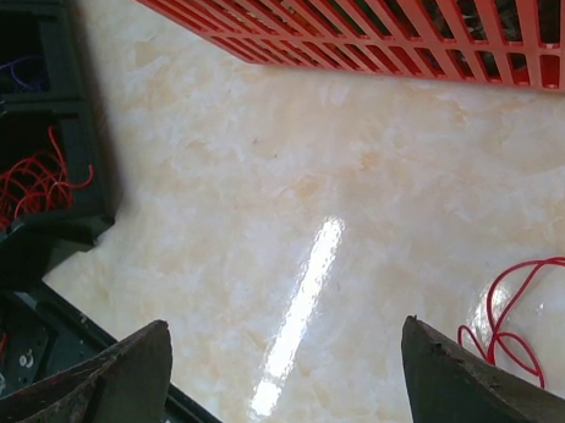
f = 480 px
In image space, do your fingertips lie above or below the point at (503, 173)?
below
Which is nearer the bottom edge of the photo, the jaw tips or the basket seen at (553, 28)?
the jaw tips
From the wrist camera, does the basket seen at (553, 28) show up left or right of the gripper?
right
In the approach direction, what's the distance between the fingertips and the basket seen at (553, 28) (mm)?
approx. 114 millimeters
